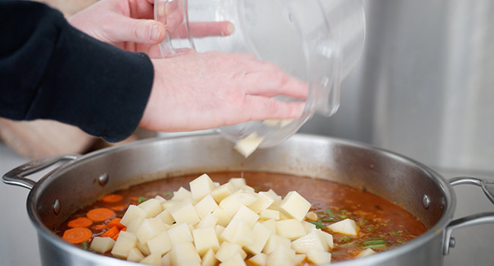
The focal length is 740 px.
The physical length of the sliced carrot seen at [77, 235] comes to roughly one inch.
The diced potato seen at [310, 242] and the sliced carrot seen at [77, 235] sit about eight inches from each other.
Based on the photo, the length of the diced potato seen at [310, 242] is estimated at one inch.
